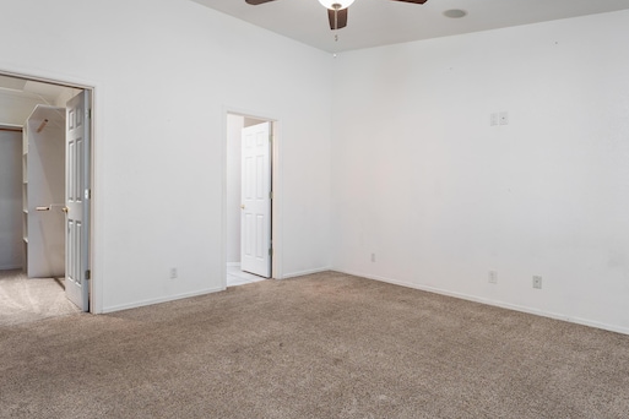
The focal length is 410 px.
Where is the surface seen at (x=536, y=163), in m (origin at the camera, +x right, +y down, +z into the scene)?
(2.21, -0.46, 4.01)

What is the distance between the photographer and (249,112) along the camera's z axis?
4855mm

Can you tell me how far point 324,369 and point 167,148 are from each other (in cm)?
266

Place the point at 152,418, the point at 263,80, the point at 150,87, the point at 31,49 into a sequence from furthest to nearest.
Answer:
1. the point at 263,80
2. the point at 150,87
3. the point at 31,49
4. the point at 152,418

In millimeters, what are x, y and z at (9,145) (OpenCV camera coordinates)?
(-4381, -936, 6152)

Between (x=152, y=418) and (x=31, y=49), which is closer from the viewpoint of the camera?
(x=152, y=418)

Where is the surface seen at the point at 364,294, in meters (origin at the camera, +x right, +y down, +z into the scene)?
(0.57, 0.94, 4.63)

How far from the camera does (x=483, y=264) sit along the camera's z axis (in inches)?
173

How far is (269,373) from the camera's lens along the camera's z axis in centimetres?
271

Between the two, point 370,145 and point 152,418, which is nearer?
point 152,418

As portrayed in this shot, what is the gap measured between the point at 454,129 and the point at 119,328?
382cm

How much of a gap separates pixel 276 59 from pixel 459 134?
2.37 metres

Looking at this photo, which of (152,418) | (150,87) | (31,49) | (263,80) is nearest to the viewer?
(152,418)

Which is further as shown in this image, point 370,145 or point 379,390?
point 370,145

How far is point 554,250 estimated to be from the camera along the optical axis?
12.9 feet

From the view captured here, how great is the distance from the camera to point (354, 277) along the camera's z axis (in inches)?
214

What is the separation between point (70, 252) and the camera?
167 inches

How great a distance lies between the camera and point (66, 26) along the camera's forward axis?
3.47 meters

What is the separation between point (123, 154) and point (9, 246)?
346 cm

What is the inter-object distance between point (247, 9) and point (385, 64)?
1.84 meters

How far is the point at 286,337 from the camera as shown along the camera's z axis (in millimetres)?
3327

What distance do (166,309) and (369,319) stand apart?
6.24 feet

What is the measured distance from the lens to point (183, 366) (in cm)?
280
